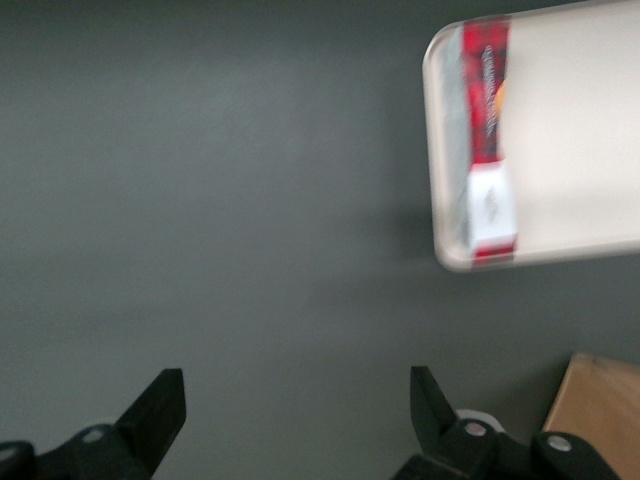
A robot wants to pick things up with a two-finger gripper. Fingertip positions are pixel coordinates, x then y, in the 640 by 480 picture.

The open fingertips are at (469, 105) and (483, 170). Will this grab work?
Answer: No

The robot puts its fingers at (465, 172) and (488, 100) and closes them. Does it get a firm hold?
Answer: No

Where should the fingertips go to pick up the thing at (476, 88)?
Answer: [[441, 156], [513, 132]]

